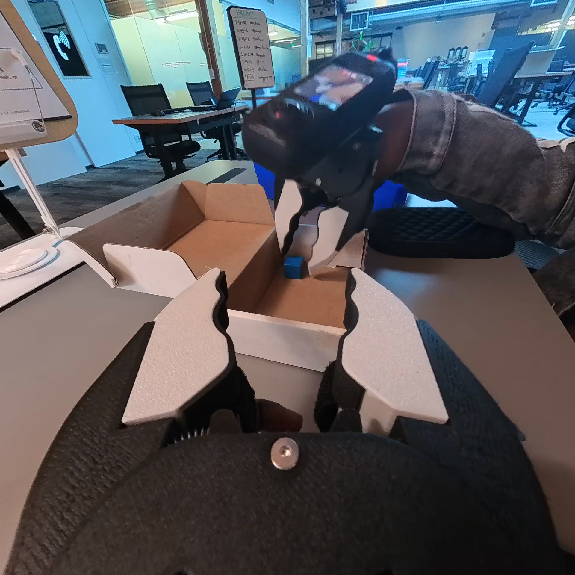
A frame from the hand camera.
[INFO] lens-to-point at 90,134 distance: 3980 millimetres
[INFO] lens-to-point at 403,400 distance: 63 millimetres
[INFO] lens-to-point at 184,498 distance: 43 millimetres
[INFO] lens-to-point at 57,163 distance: 3652 millimetres
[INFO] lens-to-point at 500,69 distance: 1564 millimetres
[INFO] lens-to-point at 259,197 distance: 282 millimetres
